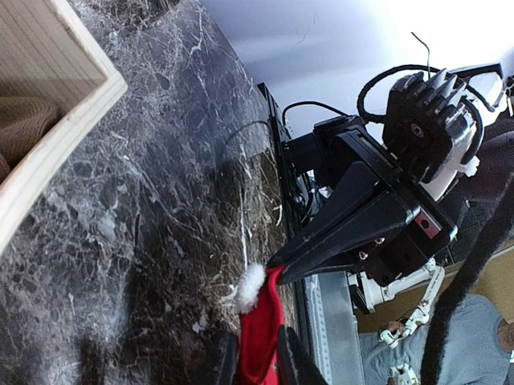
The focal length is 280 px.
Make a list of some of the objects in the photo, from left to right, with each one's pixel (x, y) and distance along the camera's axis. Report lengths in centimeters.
- brown cloth: [24, 121], 5.4 cm
- wooden box: [46, 51], 5.8 cm

